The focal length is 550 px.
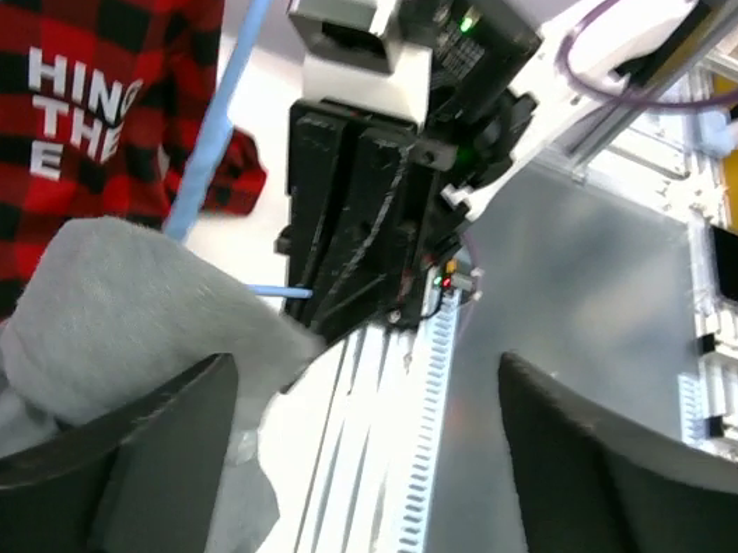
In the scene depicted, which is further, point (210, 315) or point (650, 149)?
point (650, 149)

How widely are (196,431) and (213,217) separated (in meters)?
0.564

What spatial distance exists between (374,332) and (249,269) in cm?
16.2

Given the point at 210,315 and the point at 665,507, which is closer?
the point at 665,507

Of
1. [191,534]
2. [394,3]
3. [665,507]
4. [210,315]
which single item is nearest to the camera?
[665,507]

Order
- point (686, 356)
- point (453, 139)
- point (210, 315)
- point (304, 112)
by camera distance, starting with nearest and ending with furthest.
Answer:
point (210, 315) → point (304, 112) → point (453, 139) → point (686, 356)

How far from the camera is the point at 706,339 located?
0.790 m

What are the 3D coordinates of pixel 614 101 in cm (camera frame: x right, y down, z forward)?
(22.9, -16.4, 52.0)

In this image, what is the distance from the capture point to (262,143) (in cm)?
71.2

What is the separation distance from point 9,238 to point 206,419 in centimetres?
51.9

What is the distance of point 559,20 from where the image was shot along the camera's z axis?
1.384 ft

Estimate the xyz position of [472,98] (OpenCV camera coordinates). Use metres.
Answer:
(0.056, -0.096, 0.301)

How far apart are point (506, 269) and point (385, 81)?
541mm

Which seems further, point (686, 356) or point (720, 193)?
point (720, 193)

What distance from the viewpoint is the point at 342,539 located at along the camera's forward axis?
0.529 m

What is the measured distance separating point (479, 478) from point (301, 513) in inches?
8.01

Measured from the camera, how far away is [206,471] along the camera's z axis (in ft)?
0.375

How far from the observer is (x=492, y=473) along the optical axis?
610 millimetres

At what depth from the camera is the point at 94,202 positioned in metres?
0.548

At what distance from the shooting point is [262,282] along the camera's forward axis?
0.628 m

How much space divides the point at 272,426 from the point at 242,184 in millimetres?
288

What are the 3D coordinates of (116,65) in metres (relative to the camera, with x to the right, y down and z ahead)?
(-0.210, -0.176, 0.454)

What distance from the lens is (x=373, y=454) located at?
0.577 metres
